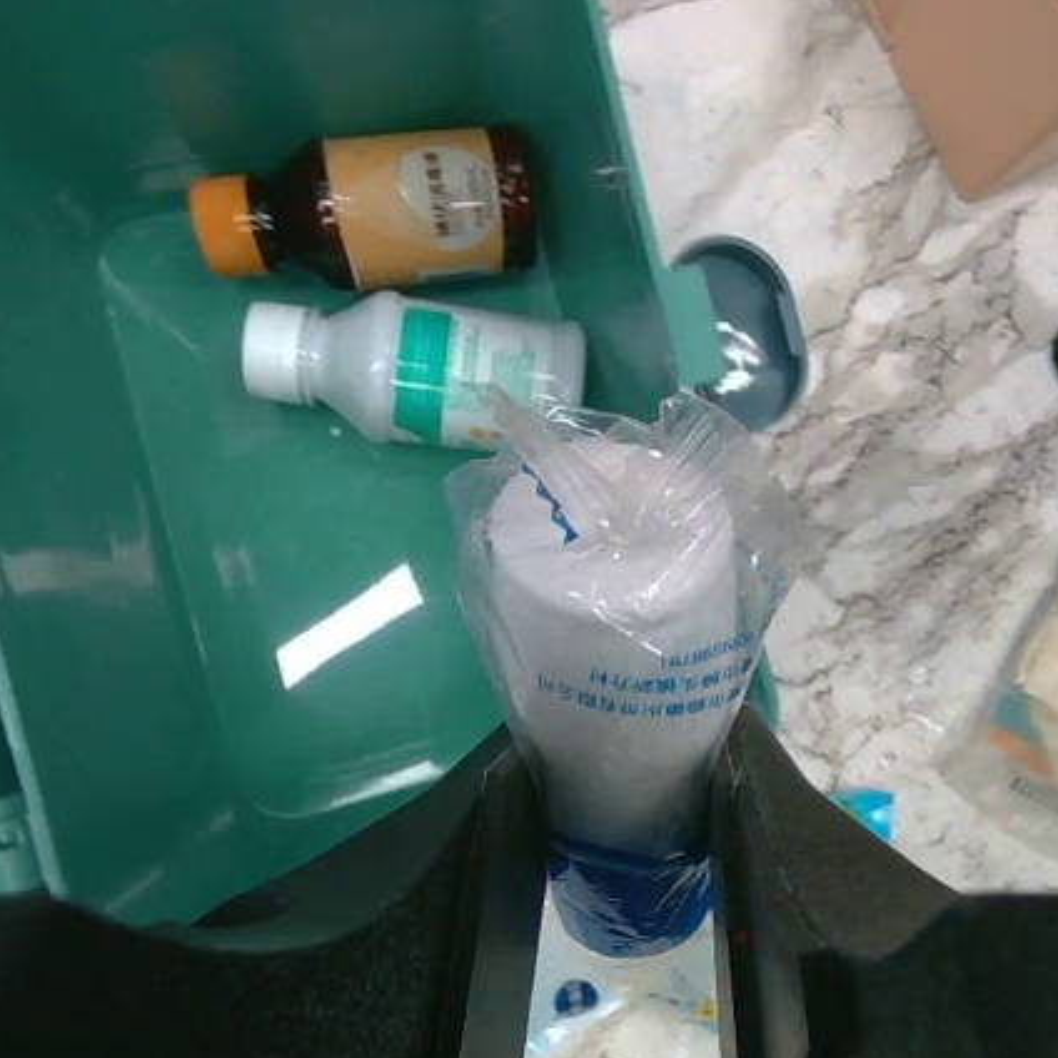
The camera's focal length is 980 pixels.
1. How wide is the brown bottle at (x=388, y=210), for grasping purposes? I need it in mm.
Roughly 43 millimeters.
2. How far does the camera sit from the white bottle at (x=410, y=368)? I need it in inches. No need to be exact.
The white bottle at (x=410, y=368) sits about 11 inches away.
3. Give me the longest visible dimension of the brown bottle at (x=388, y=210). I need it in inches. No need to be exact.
Somewhere around 4 inches.
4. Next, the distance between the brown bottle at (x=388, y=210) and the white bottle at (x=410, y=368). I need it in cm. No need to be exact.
Somewhere around 5 centimeters.
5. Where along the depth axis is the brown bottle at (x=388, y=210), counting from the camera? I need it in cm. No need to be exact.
29 centimeters from the camera.
